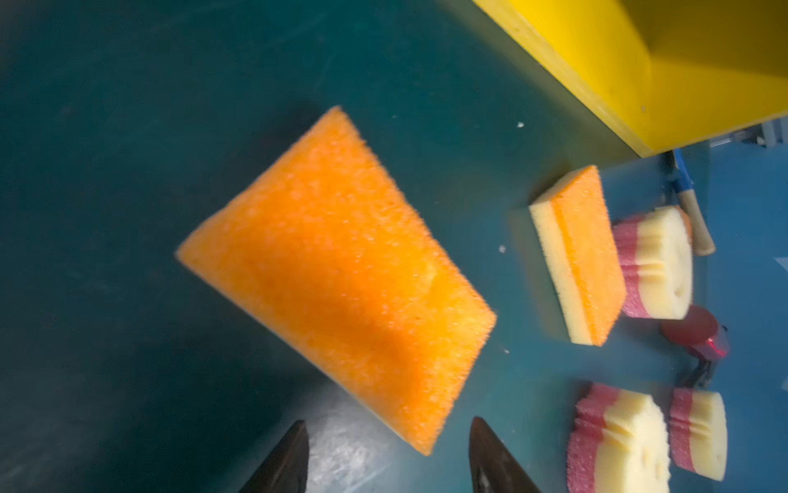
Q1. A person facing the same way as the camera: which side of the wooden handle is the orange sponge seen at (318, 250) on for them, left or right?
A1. left

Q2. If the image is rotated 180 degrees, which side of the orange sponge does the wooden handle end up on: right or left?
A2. left

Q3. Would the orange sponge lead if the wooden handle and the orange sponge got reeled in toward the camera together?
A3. yes

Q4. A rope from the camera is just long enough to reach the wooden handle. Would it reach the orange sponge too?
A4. yes

